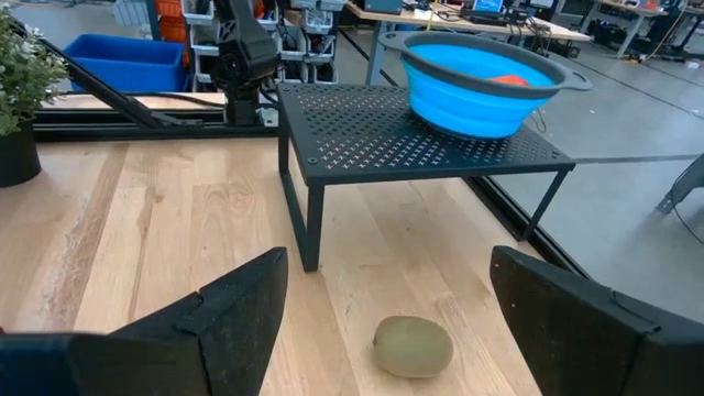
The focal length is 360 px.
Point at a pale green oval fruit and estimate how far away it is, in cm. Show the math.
Location: (411, 341)
Edges: (374, 347), (452, 347)
Apparent span = 452 - 374 = 78 px
True span ≈ 7.0 cm
Depth = focal length × true span / apparent span = 360 × 7.0 / 78 = 32.3 cm
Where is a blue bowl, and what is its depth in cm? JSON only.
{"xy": [480, 108], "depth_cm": 36.7}
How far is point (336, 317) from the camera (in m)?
0.362
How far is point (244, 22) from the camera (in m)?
0.516
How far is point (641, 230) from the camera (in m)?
2.117
